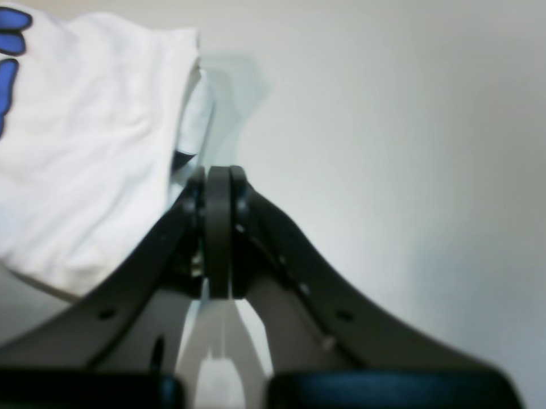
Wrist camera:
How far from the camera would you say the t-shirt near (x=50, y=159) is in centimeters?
About 18.1 cm.

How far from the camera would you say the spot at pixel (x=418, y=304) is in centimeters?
About 19.8 cm.

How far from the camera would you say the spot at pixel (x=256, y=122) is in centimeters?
About 23.9 cm.

